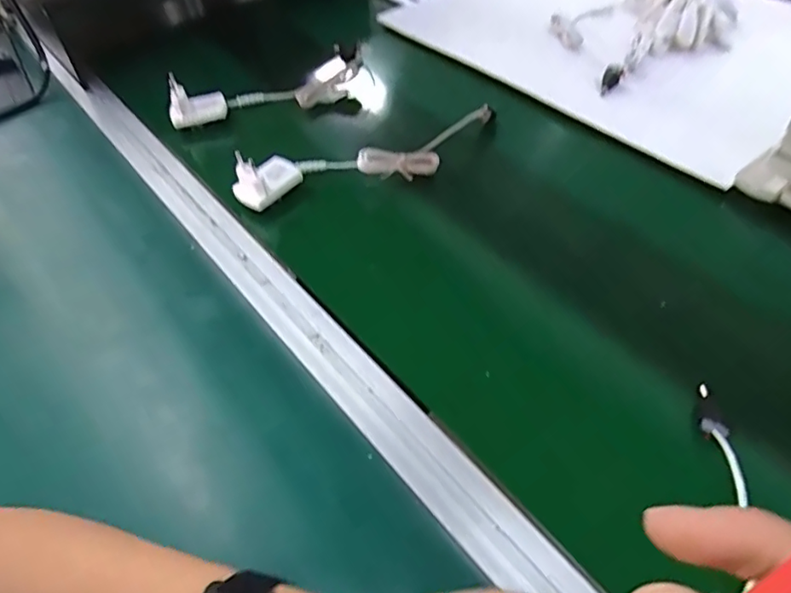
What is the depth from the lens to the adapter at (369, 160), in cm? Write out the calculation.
Edges: (234, 170), (487, 123)
True size across the line of sight ≈ 25.0 cm
Apparent size = √((487 - 234)² + (170 - 123)²) = 257 px
Focal length ≈ 580 px
Depth = focal length × true size / apparent size = 580 × 25.0 / 257 = 56.4 cm
